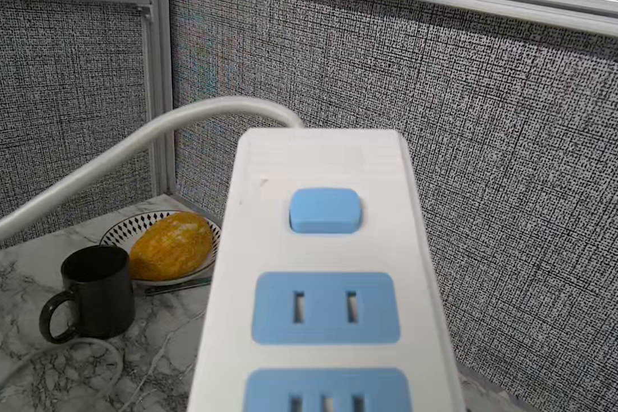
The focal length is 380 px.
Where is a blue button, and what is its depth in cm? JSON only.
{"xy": [325, 210], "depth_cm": 11.0}
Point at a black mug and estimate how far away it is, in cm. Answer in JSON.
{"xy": [98, 293], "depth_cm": 51.6}
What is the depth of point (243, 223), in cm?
11.0
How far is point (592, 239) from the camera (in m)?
0.438
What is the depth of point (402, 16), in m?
0.519
